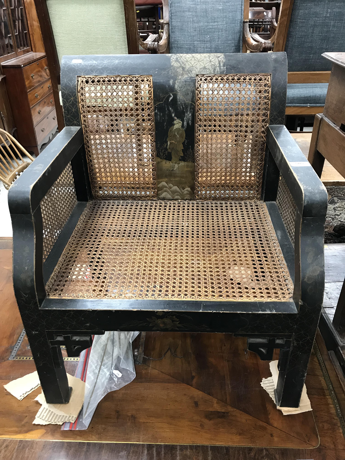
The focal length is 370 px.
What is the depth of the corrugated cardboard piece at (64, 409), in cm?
110.4
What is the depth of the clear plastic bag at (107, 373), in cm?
124.3
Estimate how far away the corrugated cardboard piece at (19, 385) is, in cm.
119.6
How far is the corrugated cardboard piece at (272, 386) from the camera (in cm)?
115.3
